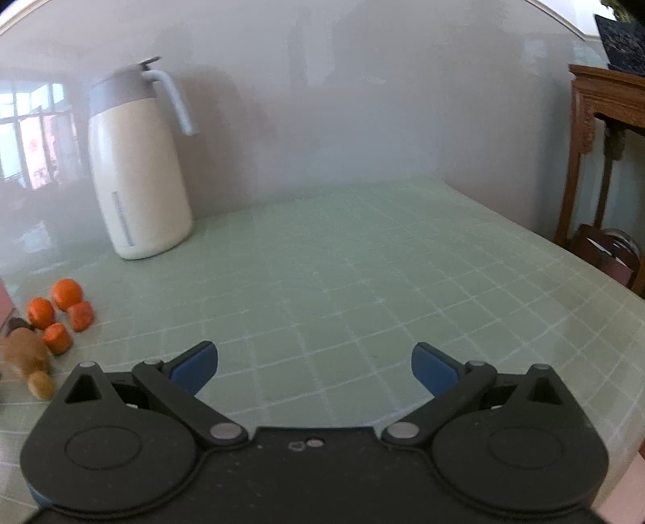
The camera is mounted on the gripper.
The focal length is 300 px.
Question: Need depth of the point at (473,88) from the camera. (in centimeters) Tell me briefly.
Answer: The point at (473,88) lies at roughly 48.6 centimeters from the camera.

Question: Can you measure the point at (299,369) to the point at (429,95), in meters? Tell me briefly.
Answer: As the crow flies, the point at (299,369) to the point at (429,95) is 0.549 meters.

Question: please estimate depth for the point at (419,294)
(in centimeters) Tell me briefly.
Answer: The point at (419,294) lies at roughly 24.7 centimeters from the camera.

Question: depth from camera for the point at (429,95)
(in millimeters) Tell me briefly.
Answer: The point at (429,95) sits 477 millimeters from the camera.

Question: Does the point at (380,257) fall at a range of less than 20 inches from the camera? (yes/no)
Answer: Yes

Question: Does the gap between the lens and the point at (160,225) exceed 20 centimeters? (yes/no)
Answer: Yes

